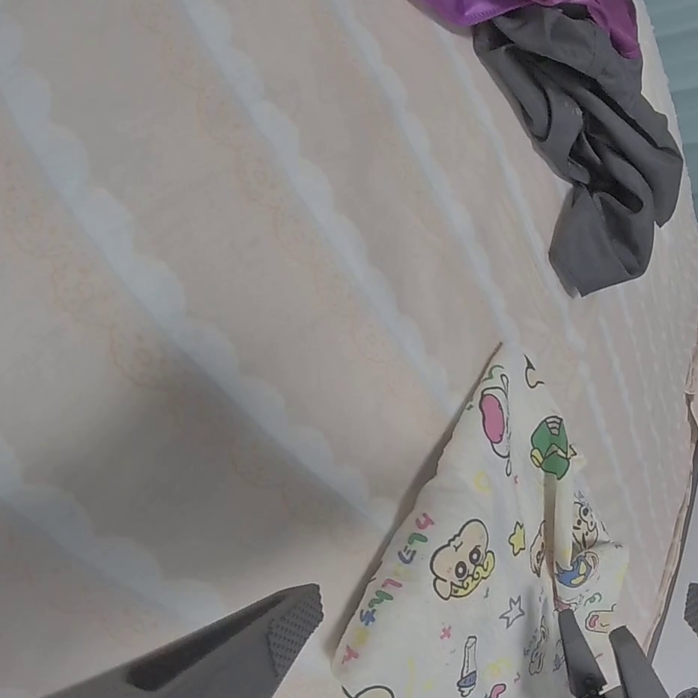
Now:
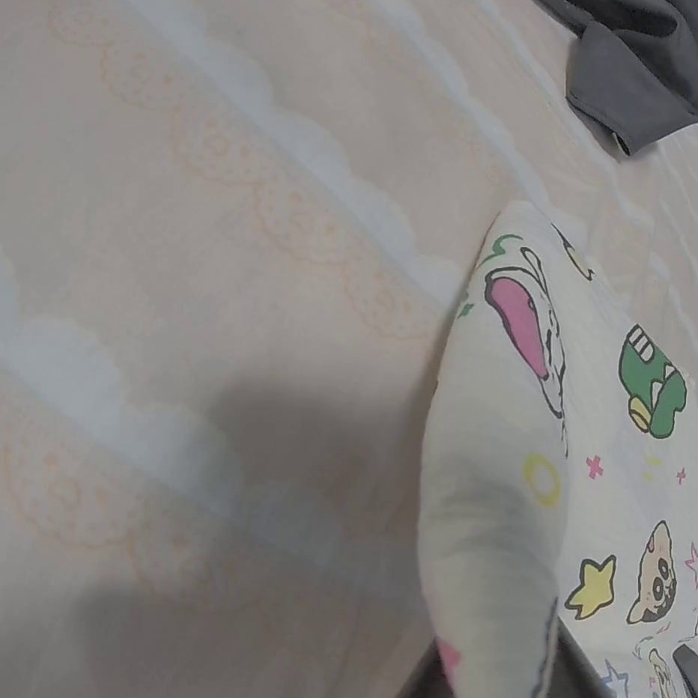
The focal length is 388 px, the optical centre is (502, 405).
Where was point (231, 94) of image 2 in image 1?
[377, 304]
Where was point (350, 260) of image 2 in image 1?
[421, 398]
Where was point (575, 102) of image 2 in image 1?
[553, 258]
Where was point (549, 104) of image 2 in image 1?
[535, 266]
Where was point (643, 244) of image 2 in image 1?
[575, 356]
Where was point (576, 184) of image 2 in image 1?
[538, 326]
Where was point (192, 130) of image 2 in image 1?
[361, 329]
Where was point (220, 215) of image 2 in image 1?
[373, 378]
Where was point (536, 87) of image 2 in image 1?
[530, 255]
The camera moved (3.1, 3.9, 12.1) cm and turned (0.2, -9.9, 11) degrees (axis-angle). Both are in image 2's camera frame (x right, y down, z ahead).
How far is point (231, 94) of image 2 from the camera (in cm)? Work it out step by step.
In image 1: (377, 304)
Lens distortion: too large to triangulate
Depth ≈ 6.8 cm
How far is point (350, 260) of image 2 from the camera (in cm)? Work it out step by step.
In image 1: (421, 398)
Lens distortion: too large to triangulate
Depth ≈ 9.2 cm
